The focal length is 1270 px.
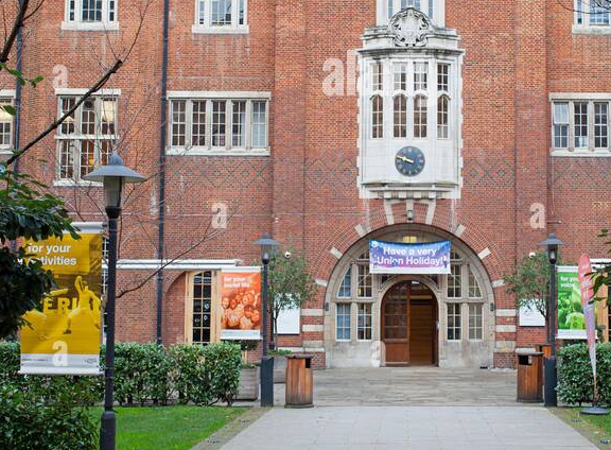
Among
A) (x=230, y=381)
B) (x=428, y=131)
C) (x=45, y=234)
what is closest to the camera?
(x=45, y=234)

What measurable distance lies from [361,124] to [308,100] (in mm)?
1552

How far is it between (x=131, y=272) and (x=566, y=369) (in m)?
14.0

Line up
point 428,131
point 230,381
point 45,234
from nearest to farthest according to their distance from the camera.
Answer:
point 45,234 < point 230,381 < point 428,131

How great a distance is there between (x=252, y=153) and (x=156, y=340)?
550 cm

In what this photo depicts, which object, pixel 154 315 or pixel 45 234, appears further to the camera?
pixel 154 315

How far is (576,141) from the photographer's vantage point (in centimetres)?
3372

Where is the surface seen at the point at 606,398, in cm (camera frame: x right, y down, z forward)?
(544, 314, 2295)

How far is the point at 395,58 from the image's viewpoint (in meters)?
33.4

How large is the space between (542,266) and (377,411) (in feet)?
30.8

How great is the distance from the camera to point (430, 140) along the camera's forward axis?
3323cm

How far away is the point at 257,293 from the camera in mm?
29570

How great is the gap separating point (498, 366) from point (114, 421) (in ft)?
72.4

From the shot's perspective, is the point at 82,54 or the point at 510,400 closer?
the point at 510,400

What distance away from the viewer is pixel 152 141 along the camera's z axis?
111ft

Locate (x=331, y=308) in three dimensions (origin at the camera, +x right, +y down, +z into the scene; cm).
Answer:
(70, 222, 3419)

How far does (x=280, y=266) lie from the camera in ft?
104

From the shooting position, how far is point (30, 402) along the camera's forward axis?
11.8m

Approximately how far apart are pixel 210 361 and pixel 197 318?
10.6 metres

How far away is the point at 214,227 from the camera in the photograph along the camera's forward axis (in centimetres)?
3380

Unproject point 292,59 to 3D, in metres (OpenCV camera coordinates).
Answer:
(-0.36, -4.40, 33.65)

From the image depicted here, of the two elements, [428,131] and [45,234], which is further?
[428,131]

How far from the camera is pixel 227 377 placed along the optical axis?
24209 millimetres
